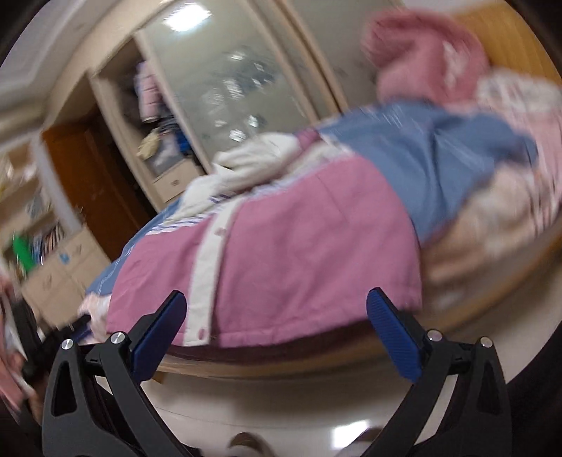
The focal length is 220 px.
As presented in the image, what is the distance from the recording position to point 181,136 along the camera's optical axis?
136.4 cm

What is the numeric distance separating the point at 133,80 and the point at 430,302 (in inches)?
85.91

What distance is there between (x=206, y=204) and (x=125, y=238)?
215.1 cm

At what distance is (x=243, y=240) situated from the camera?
320mm

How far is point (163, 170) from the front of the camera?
1.551m

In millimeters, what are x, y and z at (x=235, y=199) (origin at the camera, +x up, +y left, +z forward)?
(66, 94, 473)

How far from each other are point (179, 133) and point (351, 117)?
3.849ft

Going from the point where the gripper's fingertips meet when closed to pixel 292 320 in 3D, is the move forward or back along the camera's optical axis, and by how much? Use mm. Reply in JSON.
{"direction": "forward", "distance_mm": 84}

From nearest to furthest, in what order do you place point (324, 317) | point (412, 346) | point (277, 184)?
point (412, 346) → point (324, 317) → point (277, 184)

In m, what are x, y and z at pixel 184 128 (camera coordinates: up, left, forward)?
(0.697, 0.649, 1.285)

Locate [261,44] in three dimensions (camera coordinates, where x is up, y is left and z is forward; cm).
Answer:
(115.7, 10.5, 98.0)

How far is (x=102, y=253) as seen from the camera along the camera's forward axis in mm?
1426

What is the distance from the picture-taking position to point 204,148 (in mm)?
1375

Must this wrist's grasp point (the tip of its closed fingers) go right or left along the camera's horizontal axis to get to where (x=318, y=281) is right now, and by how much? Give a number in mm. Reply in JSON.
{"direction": "right", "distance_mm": 42}

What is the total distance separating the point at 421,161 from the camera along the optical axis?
26.6cm

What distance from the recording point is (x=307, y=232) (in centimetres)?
27.8

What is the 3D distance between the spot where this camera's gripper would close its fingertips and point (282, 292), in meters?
0.115

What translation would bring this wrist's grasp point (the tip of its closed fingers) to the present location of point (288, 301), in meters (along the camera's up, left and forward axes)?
(-0.042, -0.010, 0.099)

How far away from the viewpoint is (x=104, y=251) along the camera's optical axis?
1.635 m

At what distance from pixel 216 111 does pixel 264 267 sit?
1327 mm

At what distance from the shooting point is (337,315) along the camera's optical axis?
189 mm

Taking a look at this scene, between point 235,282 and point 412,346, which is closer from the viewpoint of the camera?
point 412,346

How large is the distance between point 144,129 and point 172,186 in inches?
24.46

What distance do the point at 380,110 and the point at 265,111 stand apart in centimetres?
74.3

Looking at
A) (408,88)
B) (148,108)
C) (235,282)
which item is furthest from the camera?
(148,108)

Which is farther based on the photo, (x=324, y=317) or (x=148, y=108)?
(x=148, y=108)
